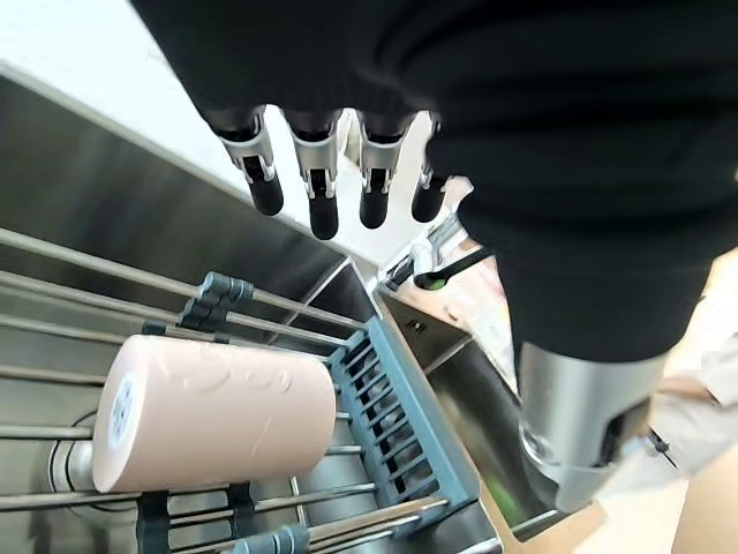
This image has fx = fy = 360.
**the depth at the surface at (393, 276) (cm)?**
Roughly 53.5 centimetres.

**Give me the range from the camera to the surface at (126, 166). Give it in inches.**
It's 12.7 inches away.

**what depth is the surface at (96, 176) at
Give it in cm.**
Roughly 31.8 centimetres from the viewpoint.

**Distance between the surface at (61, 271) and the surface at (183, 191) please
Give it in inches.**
About 5.4 inches apart.

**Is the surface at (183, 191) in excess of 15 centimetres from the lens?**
yes

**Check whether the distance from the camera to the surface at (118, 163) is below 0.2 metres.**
no

